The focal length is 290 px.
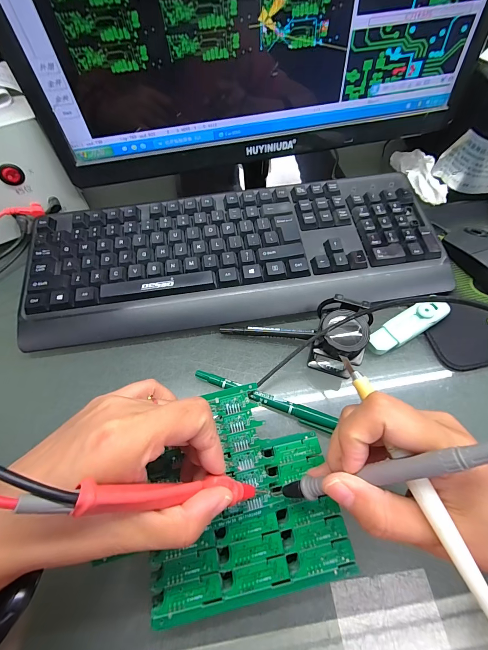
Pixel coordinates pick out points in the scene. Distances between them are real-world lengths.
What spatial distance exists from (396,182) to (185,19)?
0.874 ft

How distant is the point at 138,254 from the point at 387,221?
26.8 cm

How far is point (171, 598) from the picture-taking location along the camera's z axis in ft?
0.588

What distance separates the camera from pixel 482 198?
374 mm

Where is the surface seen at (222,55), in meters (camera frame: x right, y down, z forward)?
(-0.019, -0.241, 0.261)

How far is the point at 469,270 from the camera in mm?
315

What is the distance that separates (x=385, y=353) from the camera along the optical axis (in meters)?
0.277

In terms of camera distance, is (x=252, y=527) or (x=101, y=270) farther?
(x=101, y=270)

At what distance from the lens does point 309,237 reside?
0.315 meters

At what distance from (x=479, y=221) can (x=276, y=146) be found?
0.265 meters

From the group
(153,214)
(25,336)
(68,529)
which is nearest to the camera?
(68,529)

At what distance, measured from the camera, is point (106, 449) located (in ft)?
0.425

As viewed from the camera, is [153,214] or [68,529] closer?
[68,529]

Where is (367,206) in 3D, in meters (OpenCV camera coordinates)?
(0.137, -0.132, 0.325)

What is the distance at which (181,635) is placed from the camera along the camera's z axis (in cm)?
18.9

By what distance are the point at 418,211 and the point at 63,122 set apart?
378mm

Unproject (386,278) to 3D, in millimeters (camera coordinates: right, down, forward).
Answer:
(146, -47, 299)

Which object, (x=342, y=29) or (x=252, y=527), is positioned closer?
(x=252, y=527)

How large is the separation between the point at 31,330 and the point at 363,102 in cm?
41.3

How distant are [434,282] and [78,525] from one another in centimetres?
34.6

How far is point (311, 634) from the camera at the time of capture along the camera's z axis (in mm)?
189

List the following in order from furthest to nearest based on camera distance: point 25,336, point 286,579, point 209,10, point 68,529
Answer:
point 25,336
point 209,10
point 286,579
point 68,529

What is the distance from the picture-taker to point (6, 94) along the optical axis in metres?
0.289
